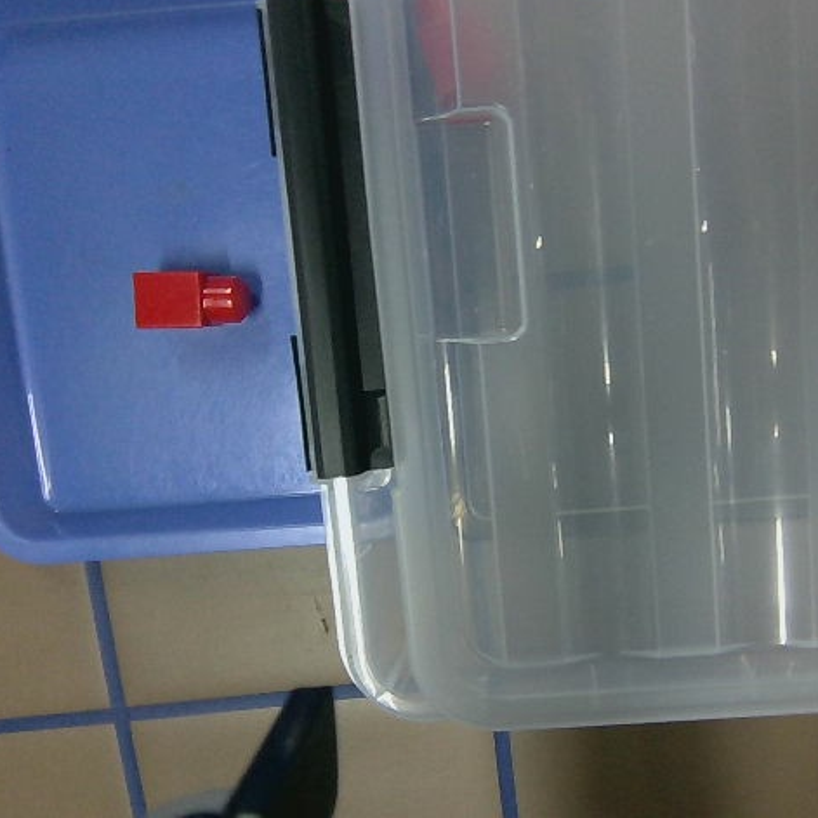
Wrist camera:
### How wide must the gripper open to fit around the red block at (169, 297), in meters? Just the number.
0.031

